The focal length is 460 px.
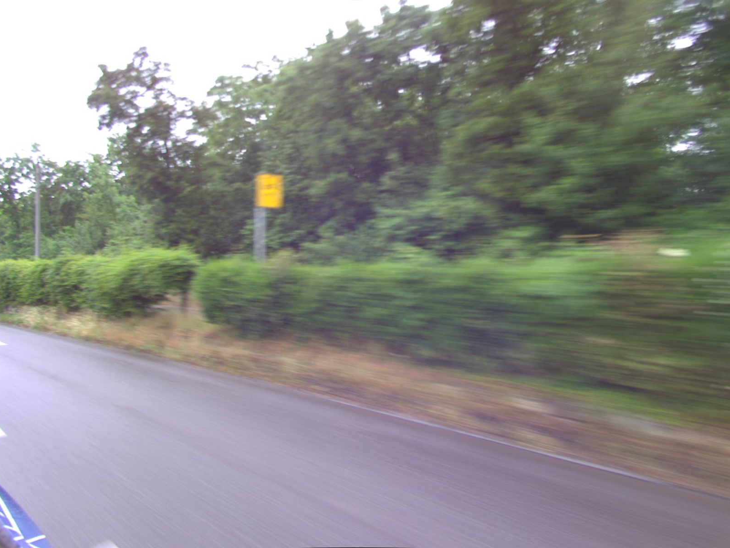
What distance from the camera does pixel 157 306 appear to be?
1128cm

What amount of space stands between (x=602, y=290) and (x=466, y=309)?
1516mm

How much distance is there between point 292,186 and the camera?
1873 centimetres

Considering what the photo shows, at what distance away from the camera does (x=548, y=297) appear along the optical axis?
4672 mm

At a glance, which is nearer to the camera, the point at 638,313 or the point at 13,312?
the point at 638,313

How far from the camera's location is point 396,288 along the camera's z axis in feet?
19.8

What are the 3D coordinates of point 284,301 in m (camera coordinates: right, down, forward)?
(-1.35, 0.44, 7.60)

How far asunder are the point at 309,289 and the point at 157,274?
462 cm

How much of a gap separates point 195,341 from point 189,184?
1341 cm

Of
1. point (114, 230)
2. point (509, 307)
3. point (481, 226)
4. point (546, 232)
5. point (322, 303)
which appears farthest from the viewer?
point (114, 230)

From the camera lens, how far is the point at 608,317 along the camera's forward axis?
4.31 meters

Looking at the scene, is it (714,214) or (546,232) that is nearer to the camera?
(714,214)

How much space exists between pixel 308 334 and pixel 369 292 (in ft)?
5.67

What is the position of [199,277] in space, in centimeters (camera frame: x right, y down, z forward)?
(-336, 8, 916)

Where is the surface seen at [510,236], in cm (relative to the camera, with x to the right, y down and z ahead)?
(356, -89, 1117)

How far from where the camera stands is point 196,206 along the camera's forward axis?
2139 cm

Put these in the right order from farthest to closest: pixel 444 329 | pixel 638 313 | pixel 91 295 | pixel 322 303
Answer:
pixel 91 295
pixel 322 303
pixel 444 329
pixel 638 313

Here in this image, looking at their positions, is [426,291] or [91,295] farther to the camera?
[91,295]

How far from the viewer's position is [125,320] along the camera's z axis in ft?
40.2

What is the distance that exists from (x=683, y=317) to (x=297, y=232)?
1748 cm

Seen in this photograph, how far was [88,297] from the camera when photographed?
525 inches

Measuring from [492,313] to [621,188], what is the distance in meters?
7.15

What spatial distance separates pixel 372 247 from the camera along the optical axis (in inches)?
609
